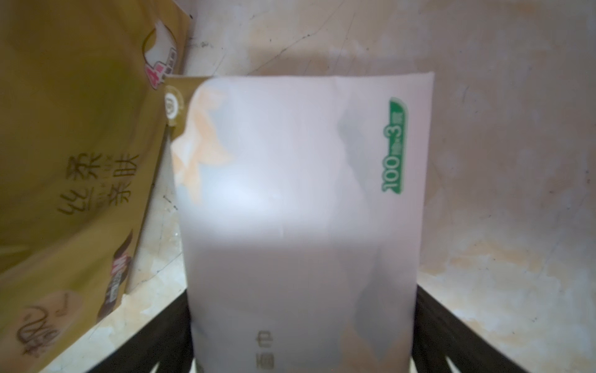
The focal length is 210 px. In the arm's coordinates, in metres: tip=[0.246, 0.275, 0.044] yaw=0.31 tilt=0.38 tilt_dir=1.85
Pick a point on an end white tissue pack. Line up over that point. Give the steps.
End white tissue pack: at (299, 157)
Going straight down, the gripper lands at: (299, 264)
Offset right in the image ≈ -0.002 m
Offset up in the image ≈ 0.060 m
Image right, in the arm's axes = (cos(yaw), sin(yaw)) = (cos(0.31), sin(0.31)) = (0.952, 0.305)
Image up, in the arm's axes = (-sin(yaw), cos(yaw)) = (-0.305, 0.952)
Move = offset right * image right + offset up * image up = -0.002 * (0.952, 0.305) + 0.060 * (-0.305, 0.952) = (-0.020, 0.057) m
Goal = tip + move = (0.246, 0.275) + (-0.020, 0.057) = (0.226, 0.332) m
Distance to move = sqrt((-0.020)^2 + 0.057^2) = 0.060 m
Lined up already (within 0.02 m)? 0.060 >= 0.02, so no
